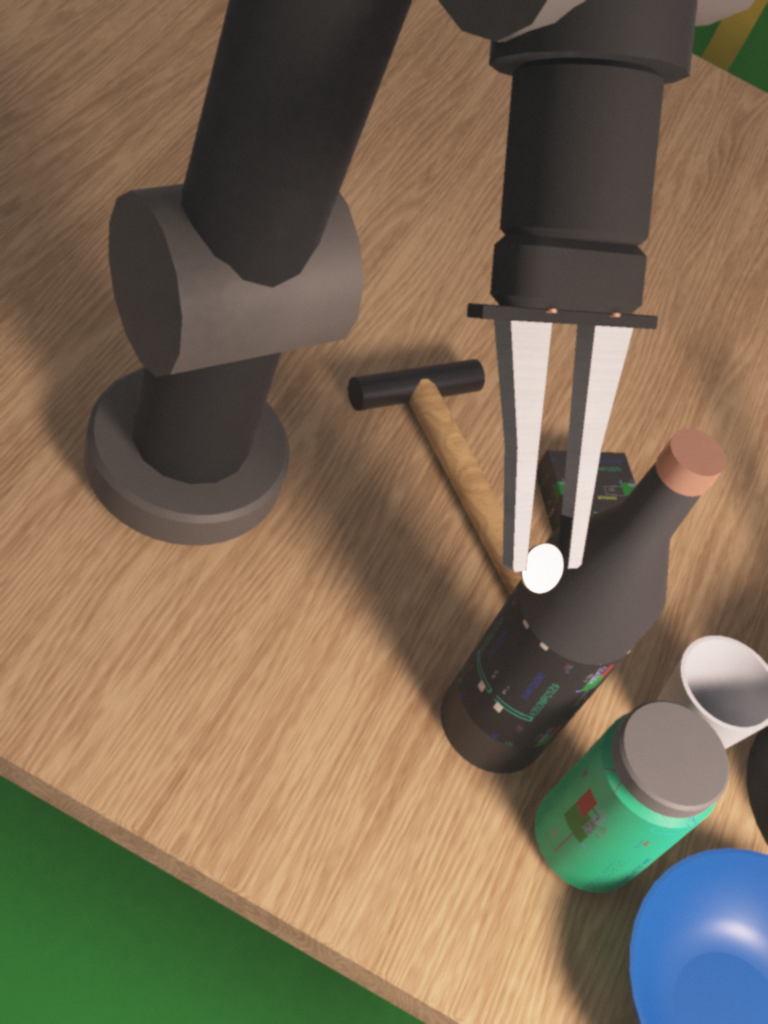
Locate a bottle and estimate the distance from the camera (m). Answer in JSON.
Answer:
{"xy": [576, 618], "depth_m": 0.711}

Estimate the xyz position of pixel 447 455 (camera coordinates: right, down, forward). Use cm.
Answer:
(4.8, -4.3, 98.0)

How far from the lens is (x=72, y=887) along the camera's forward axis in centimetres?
136.2

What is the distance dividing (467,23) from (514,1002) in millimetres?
548

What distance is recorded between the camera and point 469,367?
1.032 m

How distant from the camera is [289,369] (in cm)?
101.3

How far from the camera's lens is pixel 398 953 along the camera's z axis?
2.516 feet

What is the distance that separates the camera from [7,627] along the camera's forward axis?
2.686 feet

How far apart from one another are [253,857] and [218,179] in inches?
15.50

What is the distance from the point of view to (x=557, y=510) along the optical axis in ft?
3.223

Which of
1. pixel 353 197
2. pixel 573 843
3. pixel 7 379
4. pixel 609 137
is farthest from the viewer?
pixel 353 197

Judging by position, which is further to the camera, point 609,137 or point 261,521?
point 261,521

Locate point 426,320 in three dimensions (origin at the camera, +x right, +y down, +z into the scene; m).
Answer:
(0.036, -0.161, 1.088)

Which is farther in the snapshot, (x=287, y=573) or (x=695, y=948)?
(x=287, y=573)

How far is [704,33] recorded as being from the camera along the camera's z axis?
2.766 m

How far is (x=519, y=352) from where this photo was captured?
21.33 inches

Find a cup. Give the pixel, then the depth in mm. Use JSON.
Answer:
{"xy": [722, 687], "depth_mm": 902}

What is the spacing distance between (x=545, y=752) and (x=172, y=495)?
306 millimetres

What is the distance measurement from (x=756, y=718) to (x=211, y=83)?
0.534 meters
